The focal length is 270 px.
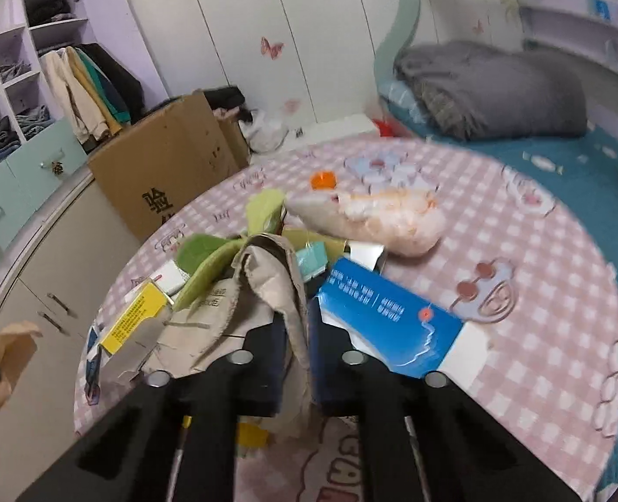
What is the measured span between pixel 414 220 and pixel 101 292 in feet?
3.290

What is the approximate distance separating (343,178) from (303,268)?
0.177 metres

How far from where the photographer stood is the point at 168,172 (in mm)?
775

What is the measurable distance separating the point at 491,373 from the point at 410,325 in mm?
67

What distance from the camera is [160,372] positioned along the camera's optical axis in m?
0.067

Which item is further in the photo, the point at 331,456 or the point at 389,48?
the point at 389,48

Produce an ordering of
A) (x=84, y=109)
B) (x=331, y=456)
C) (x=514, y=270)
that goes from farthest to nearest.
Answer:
(x=84, y=109) → (x=514, y=270) → (x=331, y=456)

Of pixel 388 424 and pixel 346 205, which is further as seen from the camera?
pixel 346 205

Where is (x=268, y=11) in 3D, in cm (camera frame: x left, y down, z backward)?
(18.5, -116.5, -90.9)

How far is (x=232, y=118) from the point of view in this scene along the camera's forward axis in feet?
3.562

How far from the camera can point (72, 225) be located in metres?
0.650

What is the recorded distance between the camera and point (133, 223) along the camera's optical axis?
0.907 m

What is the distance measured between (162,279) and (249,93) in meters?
1.316

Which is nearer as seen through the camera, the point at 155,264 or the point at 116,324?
the point at 116,324

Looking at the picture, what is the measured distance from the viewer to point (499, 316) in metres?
0.148

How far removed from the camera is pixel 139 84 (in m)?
0.976

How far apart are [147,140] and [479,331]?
2.959 feet

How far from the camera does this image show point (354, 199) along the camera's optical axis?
0.204 metres

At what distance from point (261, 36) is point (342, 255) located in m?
1.371

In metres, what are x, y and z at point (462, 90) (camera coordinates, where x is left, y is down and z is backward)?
(-0.540, -0.542, -0.692)

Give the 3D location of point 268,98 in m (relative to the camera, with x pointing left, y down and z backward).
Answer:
(0.211, -0.809, -1.251)

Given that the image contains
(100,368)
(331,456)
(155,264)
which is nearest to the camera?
(331,456)

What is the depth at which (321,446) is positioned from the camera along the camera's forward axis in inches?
5.02
